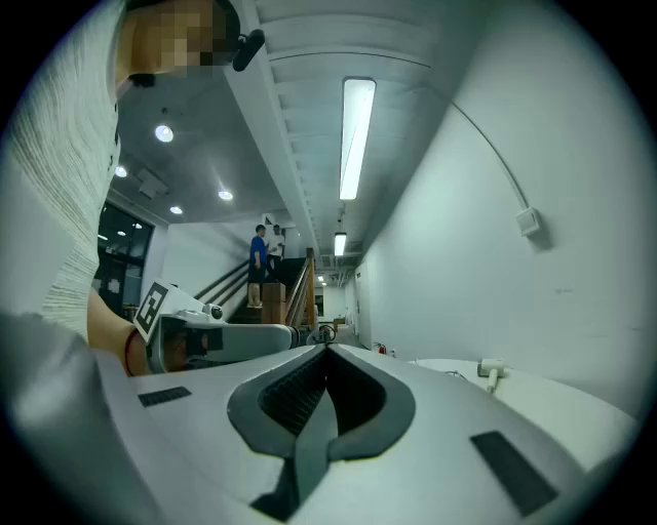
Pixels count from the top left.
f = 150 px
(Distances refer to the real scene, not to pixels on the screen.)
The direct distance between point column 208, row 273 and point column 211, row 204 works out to 1.1 meters.
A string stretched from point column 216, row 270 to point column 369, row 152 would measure 2.6 meters.
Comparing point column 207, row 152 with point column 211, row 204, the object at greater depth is point column 211, row 204.
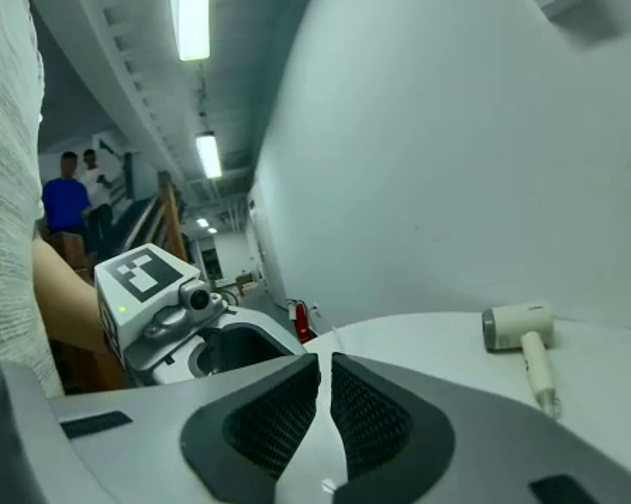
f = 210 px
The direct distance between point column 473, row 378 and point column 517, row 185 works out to 0.4 meters.
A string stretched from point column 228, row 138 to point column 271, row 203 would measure 1.0 meters.
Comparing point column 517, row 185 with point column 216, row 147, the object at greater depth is point column 216, row 147.
